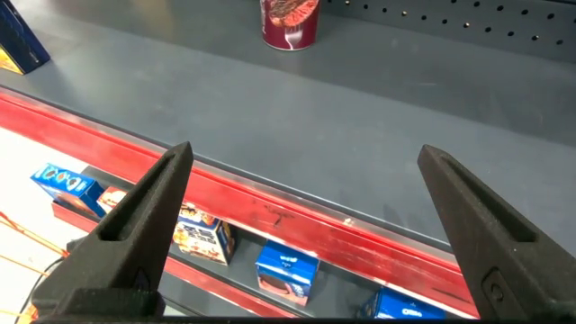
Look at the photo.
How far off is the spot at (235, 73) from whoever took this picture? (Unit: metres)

0.347 metres

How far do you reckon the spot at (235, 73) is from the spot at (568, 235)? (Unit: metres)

0.346 metres

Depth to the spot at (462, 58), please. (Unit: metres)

0.376 metres

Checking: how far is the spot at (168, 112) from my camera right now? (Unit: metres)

0.305 metres

